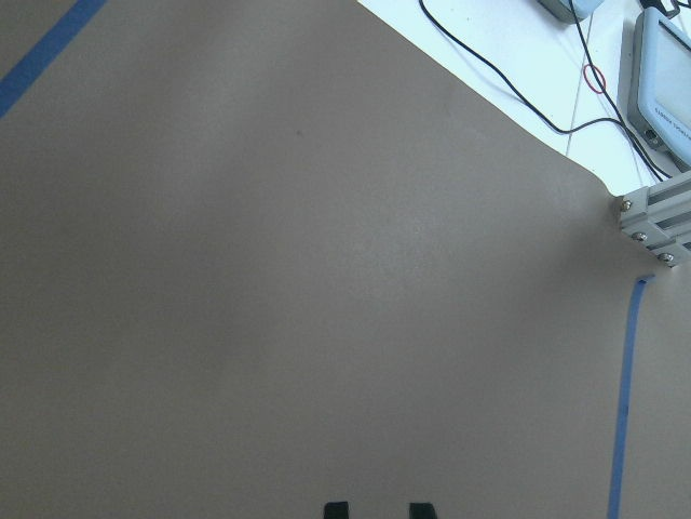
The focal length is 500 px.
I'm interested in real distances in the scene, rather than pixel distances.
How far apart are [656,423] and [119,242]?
14.48 inches

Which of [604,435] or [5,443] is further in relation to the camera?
[604,435]

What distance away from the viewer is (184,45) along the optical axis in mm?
265

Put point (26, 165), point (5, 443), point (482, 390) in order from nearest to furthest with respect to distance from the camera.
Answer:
point (5, 443), point (26, 165), point (482, 390)

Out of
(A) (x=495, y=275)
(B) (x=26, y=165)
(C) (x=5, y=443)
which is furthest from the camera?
(A) (x=495, y=275)

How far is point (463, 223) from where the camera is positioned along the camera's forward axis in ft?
1.056

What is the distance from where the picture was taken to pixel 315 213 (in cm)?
27.4

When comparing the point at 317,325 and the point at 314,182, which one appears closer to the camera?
the point at 317,325

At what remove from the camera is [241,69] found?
27.7cm

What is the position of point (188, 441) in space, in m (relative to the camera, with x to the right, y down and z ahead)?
(-0.067, 0.076, 0.214)

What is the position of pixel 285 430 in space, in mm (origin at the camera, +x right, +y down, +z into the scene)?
(-28, 78, 234)

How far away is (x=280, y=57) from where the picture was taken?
29.2cm

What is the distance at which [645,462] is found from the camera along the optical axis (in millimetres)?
338

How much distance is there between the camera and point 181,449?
0.212 metres

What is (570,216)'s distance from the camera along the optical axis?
37.1 cm

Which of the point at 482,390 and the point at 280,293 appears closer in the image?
the point at 280,293

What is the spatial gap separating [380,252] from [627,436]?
0.707 feet

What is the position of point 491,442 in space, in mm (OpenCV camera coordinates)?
(83, 102, 284)

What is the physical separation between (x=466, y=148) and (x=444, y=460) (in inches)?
7.87

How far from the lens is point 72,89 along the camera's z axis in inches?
9.14

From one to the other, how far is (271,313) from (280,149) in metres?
0.091

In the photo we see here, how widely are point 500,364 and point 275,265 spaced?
0.150 meters

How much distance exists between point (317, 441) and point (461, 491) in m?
0.088
